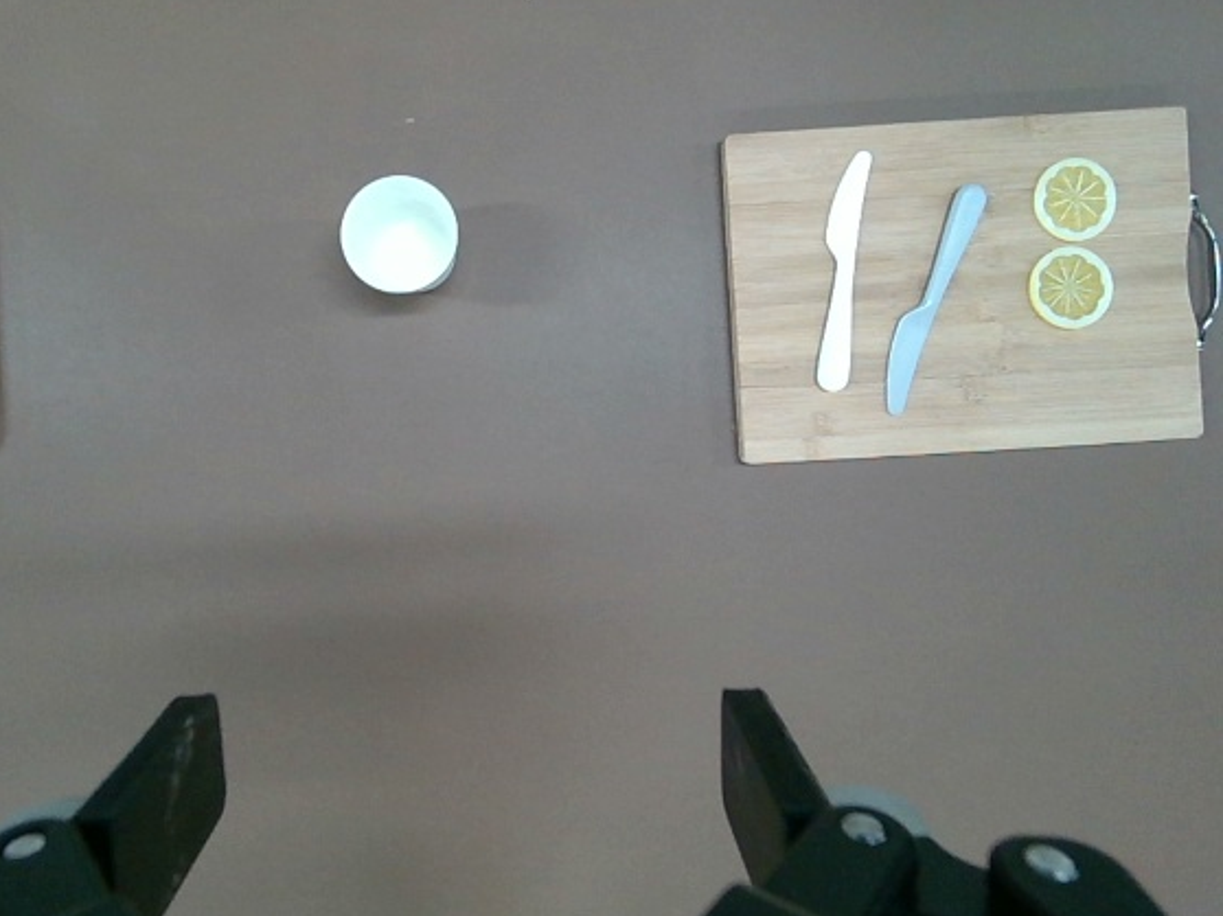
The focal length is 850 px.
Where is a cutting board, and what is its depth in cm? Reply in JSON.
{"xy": [1007, 382], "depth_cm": 60.9}
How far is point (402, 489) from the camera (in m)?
0.633
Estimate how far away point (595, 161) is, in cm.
62.6
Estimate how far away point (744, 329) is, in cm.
61.2
